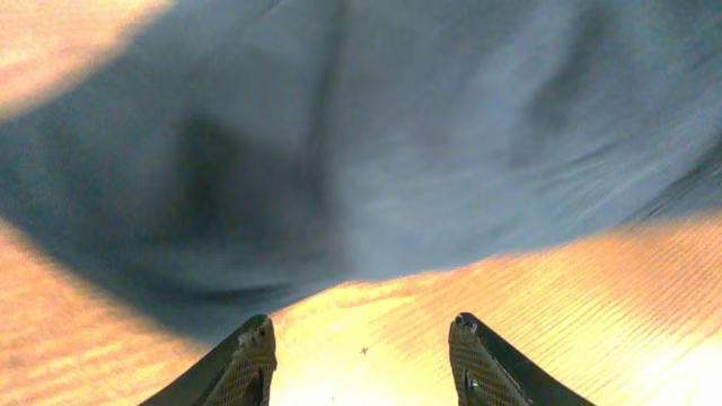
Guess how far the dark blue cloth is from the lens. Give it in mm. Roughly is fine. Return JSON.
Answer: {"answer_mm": 292}
